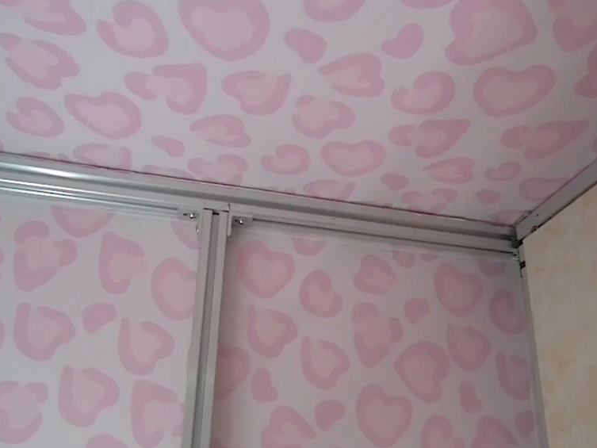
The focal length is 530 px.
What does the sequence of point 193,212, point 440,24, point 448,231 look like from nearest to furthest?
point 440,24
point 193,212
point 448,231

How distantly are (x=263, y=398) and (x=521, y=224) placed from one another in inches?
15.88

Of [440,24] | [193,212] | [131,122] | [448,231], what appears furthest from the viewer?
[448,231]

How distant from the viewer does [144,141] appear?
0.602 meters

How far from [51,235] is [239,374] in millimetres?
264

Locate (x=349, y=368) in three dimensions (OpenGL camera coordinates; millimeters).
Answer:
(64, -169, -638)

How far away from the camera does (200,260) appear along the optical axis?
628mm

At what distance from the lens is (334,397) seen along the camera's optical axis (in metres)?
0.620

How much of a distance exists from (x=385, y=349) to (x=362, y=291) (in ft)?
0.247

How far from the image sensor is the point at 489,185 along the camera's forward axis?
0.641 metres

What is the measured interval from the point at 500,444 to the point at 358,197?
0.343 metres

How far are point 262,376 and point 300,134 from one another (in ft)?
0.859

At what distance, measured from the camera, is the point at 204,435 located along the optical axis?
54.2cm

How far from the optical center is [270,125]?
0.568 meters

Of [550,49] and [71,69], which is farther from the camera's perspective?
[71,69]

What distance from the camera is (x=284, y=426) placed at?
23.46 inches

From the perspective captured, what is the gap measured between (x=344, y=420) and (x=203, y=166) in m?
0.325

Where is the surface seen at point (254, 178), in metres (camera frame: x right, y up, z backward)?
(-0.051, 0.046, -0.650)

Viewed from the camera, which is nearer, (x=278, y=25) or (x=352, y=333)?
(x=278, y=25)

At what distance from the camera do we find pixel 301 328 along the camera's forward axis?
2.116 feet

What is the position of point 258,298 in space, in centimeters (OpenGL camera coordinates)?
(-4.7, -8.9, -64.8)

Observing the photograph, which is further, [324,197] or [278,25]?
[324,197]

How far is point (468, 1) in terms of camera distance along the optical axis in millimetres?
430
